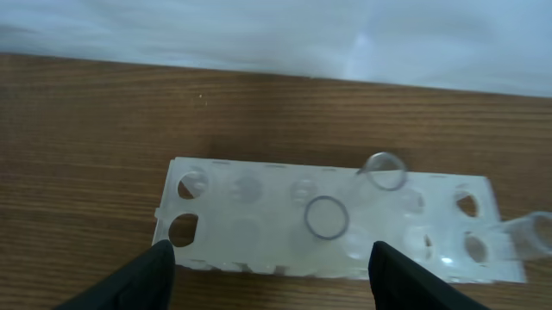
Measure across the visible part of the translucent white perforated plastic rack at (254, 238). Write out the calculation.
Real span ~ 18.1 cm
Edges: (155, 211), (503, 233)
Span in pixels = sqrt((503 - 155)**2 + (233 - 211)**2) = 349 px
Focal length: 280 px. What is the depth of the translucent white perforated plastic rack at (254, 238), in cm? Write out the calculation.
Distance from the camera = focal length * real span / span in pixels = 280 * 18.1 / 349 = 14.5 cm
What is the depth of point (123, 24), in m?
0.266
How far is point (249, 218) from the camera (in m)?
0.148
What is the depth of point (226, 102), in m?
0.288
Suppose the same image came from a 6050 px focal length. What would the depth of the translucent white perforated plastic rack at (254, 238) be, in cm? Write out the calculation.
Distance from the camera = focal length * real span / span in pixels = 6050 * 18.1 / 349 = 313.8 cm
